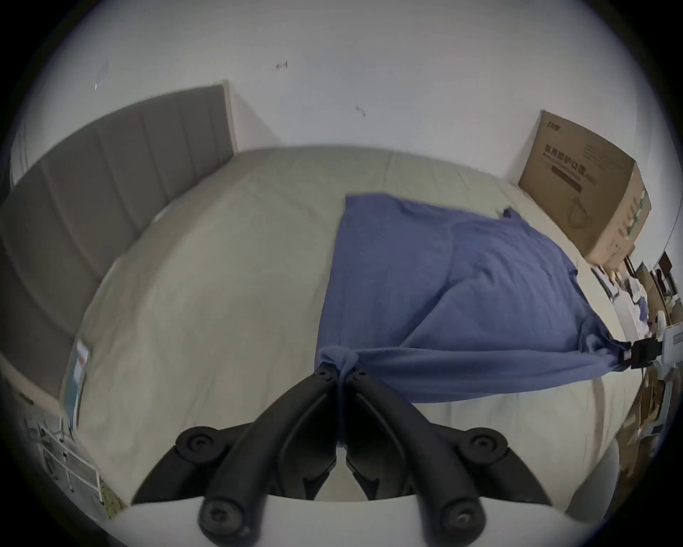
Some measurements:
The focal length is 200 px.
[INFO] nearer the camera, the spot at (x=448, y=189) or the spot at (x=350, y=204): the spot at (x=350, y=204)
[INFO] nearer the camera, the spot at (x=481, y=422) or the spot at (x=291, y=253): the spot at (x=481, y=422)
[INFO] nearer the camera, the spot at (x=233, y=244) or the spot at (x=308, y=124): the spot at (x=233, y=244)
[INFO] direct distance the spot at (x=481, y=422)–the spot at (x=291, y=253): 30.9 centimeters
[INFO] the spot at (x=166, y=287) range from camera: 22.4 centimeters
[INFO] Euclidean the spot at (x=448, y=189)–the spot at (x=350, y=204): 32.5 centimeters
